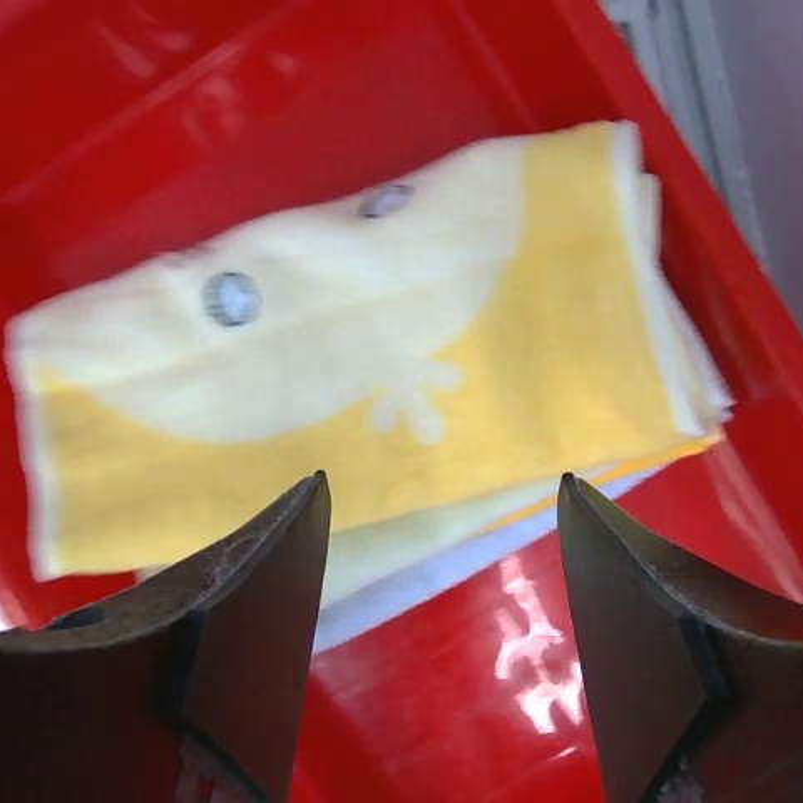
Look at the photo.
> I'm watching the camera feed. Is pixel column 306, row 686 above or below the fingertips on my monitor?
In the image, pixel column 306, row 686 is below the fingertips.
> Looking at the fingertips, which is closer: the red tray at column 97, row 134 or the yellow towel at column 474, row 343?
The yellow towel sits closer.
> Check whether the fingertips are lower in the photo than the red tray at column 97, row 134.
Yes.
